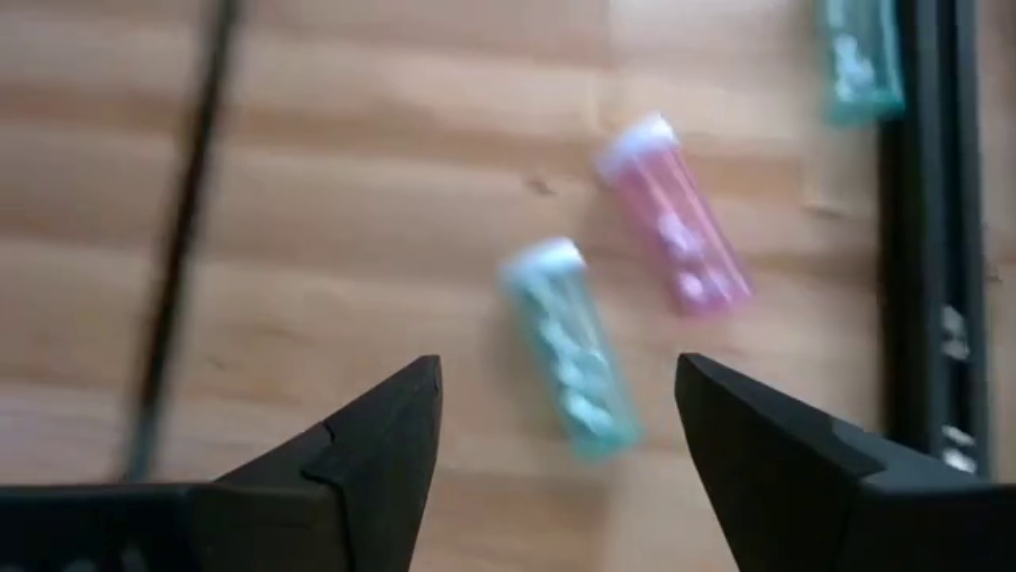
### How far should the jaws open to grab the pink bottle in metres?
About 0.025 m.

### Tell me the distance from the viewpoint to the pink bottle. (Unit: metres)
About 0.184 m.

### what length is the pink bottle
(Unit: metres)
About 0.072 m.

